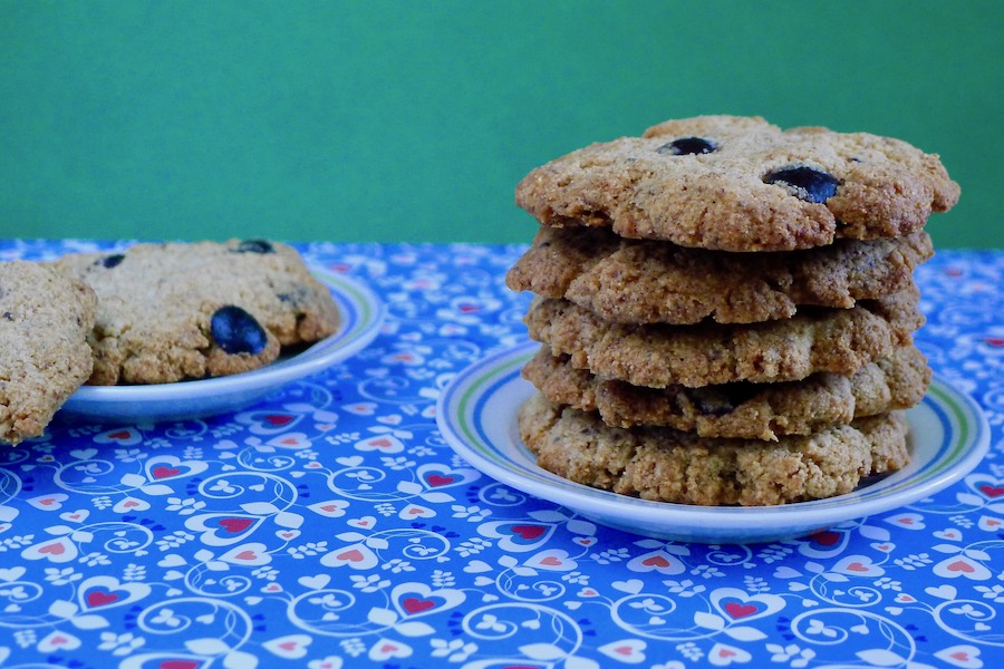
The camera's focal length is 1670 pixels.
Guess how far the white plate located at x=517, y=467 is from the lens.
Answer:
Approximately 43.8 cm.
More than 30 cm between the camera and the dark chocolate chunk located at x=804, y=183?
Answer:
Yes.
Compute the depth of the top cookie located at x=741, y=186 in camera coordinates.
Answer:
Approximately 41.0 cm.
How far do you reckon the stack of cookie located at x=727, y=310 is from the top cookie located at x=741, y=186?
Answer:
Approximately 3.1 cm.
